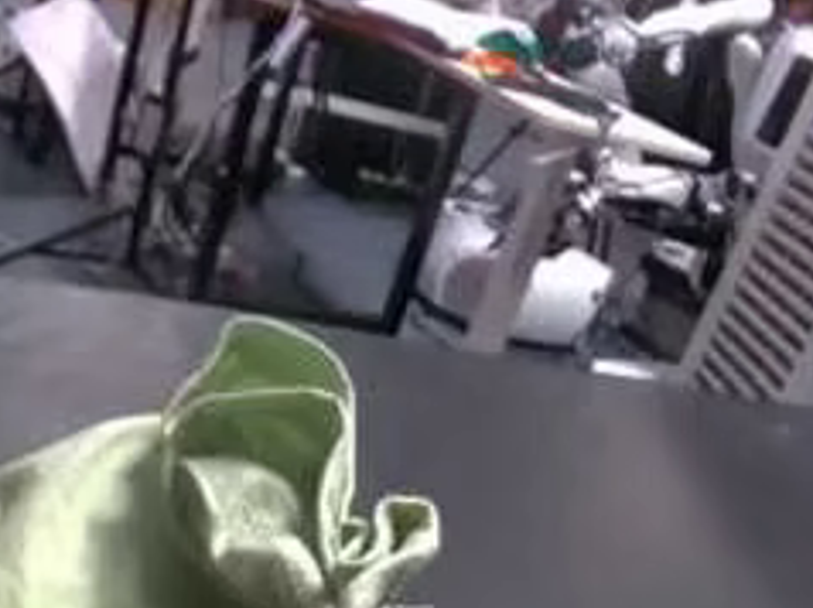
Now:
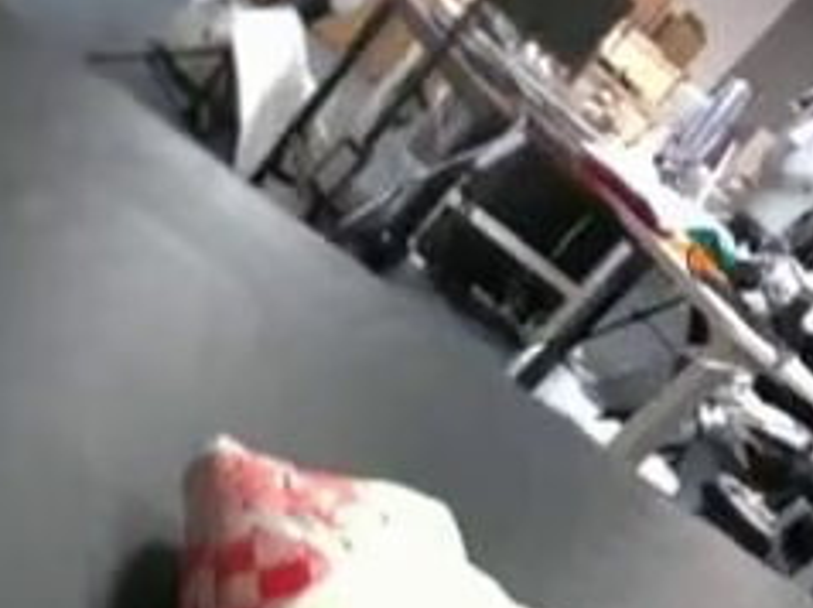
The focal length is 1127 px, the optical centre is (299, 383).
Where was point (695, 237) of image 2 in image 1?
[488, 44]
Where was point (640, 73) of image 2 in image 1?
out of view
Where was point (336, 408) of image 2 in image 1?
out of view
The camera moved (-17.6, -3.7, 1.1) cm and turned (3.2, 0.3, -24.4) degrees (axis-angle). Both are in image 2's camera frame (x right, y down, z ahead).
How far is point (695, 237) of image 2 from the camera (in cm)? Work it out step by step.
Same point in image 1: (488, 44)
Lens distortion: small
With the camera's turn undone = (488, 44) rotated by (-3.2, -0.3, 24.4) degrees = (588, 215)
Parallax in x = 588 - 695 = -107 px
Pixels from centre = 588 - 299 = 289 px
Depth = (focal length * move right - pixels from centre * move ahead) / parallax = (1127 * (-17.6) - 289 * 1.1) / (-107) = (-19835.2 - 317.9) / (-107) = -20153.1 / (-107) = 188.3 cm
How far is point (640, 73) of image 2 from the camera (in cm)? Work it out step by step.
Same point in image 1: out of view, so can't triangulate
Depth ~ 694.8 cm
